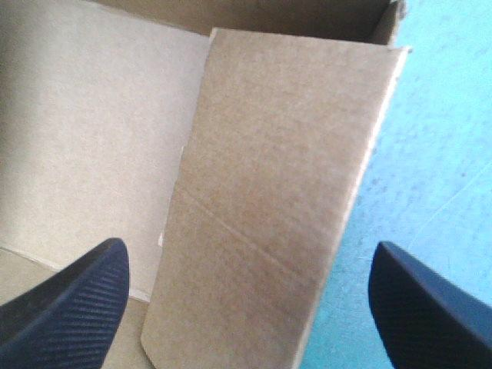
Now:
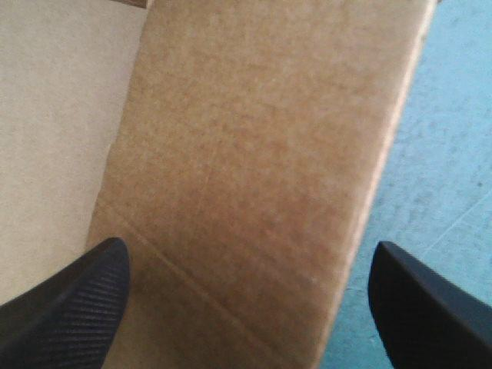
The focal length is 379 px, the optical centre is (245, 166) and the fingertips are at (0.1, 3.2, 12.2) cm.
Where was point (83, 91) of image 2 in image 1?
[149, 102]
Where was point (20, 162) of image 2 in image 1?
[101, 159]
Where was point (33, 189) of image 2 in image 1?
[111, 180]
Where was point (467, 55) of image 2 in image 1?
[453, 74]
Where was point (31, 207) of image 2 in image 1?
[111, 195]
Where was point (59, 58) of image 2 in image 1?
[129, 76]
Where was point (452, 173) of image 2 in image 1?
[441, 166]
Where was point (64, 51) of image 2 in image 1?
[133, 70]
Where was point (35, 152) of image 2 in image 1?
[113, 151]
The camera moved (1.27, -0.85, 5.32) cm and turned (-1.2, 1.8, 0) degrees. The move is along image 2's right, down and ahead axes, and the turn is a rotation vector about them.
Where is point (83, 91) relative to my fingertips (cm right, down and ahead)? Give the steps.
Match in image 1: (149, 102)
Lens distortion: small
Without the rotation = (149, 102) rotated by (1.2, -1.8, 0) degrees = (136, 93)
Shift in x = 136 - 83 = 53 px
Pixels from centre = 136 - 245 = -109 px
Depth = (focal length * move right - pixels from centre * move ahead) / shift = (379 * 1.27 - (-109) * 5.32) / 53 = (481.33 - (-579.88)) / 53 = 1061.21 / 53 = 20.0 cm
Right of the camera ~ -8.4 cm
Down from the camera ~ -3.9 cm
Offset = (right, down, depth) - fingertips = (-8.4, -3.9, 20.0) - (0.1, 3.2, 12.2) = (-8.5, -7.1, 7.8) cm
If I closed now, would that point be between the fingertips? no
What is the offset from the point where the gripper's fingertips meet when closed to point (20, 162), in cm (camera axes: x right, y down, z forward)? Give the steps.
Match in image 1: (101, 159)
Lens distortion: small
Without the rotation = (101, 159) rotated by (1.2, -1.8, 0) degrees = (87, 151)
Shift in x = 87 - 20 = 67 px
Pixels from centre = 87 - 245 = -158 px
Depth = (focal length * move right - pixels from centre * move ahead) / shift = (379 * 1.27 - (-158) * 5.32) / 67 = (481.33 - (-840.56)) / 67 = 1321.89 / 67 = 19.7 cm
Right of the camera ~ -11.5 cm
Down from the camera ~ -0.2 cm
Offset = (right, down, depth) - fingertips = (-11.5, -0.2, 19.7) - (0.1, 3.2, 12.2) = (-11.6, -3.4, 7.5) cm
If I closed now, would that point be between the fingertips? no
